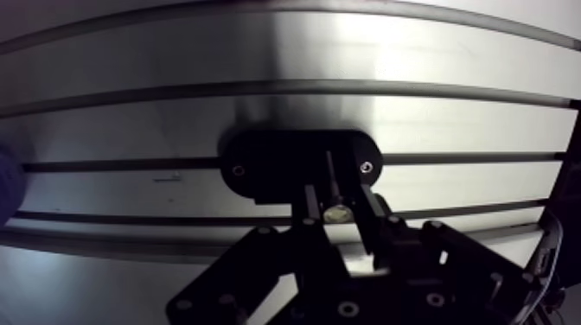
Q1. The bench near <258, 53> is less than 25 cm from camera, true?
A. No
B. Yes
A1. B.

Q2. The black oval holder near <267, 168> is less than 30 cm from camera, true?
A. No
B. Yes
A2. B.

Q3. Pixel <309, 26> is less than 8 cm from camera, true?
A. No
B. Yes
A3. A.

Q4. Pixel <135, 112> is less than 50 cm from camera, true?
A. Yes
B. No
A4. A.

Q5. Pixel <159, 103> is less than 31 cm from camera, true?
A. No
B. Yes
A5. B.

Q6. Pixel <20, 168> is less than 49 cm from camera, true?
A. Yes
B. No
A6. A.

